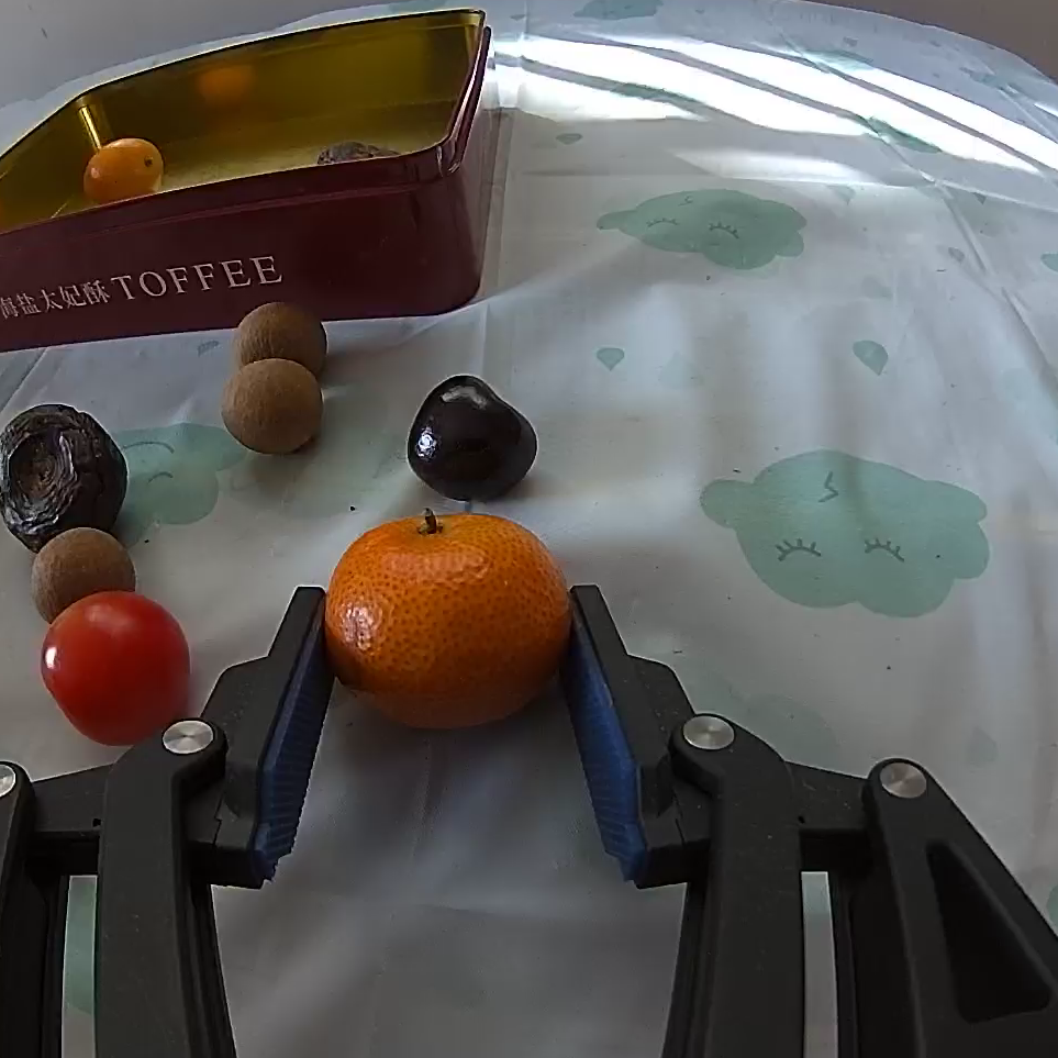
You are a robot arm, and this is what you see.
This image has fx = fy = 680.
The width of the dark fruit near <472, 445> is 26mm.
